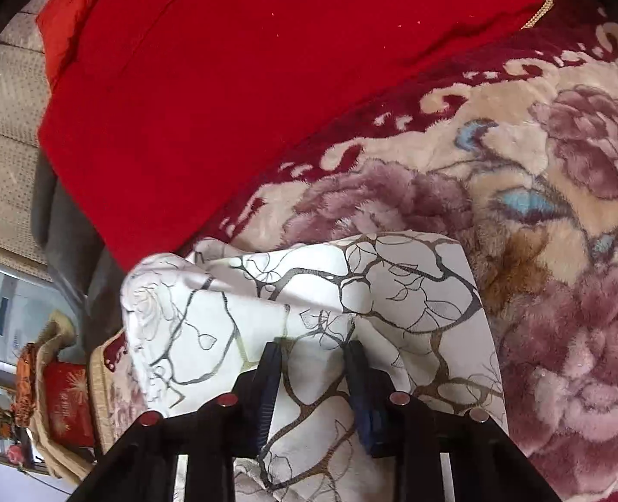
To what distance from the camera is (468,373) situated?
0.100 m

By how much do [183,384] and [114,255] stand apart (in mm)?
508

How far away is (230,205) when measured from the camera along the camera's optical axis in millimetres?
358

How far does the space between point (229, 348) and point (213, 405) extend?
0.253 feet

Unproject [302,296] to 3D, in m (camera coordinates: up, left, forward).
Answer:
(-0.027, 0.004, 0.158)

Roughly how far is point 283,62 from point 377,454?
0.366 metres

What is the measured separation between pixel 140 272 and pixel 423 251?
0.225 meters

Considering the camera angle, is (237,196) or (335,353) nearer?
(335,353)

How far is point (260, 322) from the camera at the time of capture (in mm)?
150

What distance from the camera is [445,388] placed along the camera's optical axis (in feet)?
0.332

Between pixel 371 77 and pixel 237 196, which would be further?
pixel 237 196

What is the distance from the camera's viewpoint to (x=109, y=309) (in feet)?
2.128

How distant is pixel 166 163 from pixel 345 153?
0.301 metres

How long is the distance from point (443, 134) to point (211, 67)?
0.995ft

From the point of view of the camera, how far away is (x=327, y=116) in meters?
0.294

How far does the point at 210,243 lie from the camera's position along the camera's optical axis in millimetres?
239

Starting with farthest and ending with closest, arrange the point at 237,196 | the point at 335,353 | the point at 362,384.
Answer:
the point at 237,196 > the point at 335,353 > the point at 362,384

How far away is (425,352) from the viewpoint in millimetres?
115

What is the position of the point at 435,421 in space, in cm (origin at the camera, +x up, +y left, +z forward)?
(-5.6, -4.3, 6.9)

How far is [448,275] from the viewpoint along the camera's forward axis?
0.127m

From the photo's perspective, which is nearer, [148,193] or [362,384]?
[362,384]

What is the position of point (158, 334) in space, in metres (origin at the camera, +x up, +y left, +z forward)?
(-0.065, 0.123, 0.183)

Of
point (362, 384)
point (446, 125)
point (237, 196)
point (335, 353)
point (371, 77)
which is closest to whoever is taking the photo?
point (362, 384)
